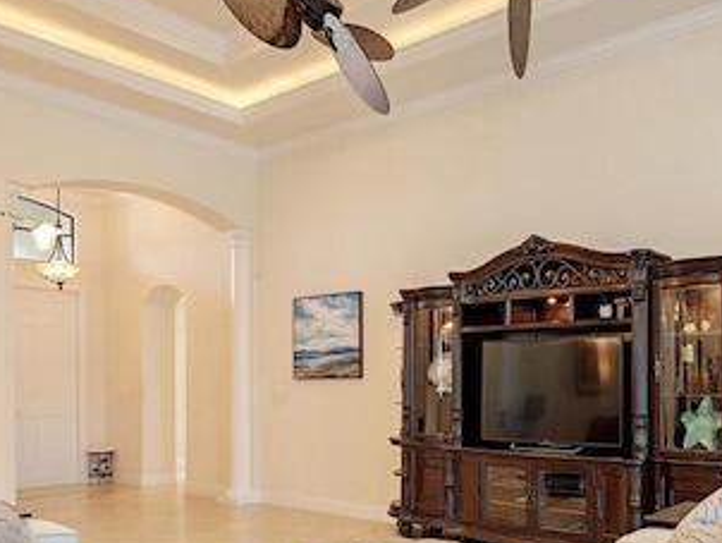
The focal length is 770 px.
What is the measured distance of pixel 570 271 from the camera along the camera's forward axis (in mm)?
4742

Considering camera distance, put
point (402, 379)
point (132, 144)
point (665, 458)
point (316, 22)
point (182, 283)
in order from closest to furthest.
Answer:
point (316, 22)
point (665, 458)
point (402, 379)
point (132, 144)
point (182, 283)

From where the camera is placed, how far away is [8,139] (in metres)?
6.41

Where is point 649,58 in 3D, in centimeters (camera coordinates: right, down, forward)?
(188, -137, 498)

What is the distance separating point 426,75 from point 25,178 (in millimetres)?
3141

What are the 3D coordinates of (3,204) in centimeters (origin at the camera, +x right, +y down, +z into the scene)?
(-259, -44, 631)

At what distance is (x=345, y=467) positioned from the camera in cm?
671

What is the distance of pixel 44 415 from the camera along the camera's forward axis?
31.0 feet

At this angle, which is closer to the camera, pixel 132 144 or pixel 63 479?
pixel 132 144

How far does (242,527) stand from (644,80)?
14.9 ft

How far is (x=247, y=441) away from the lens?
301 inches

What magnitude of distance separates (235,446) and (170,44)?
3.62 metres

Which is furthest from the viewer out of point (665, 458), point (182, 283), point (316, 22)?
point (182, 283)

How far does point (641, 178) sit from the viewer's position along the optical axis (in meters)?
4.91

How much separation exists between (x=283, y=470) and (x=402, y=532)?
207cm

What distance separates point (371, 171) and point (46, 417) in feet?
17.2

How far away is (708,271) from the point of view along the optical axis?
160 inches

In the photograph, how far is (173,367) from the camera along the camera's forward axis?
9600 mm

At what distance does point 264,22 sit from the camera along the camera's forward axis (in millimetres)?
3086

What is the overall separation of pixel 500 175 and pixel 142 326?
5321 millimetres

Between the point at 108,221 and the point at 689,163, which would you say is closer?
the point at 689,163

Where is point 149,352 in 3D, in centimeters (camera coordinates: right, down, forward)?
(-242, 101, 945)

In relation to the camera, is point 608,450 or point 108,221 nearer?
point 608,450
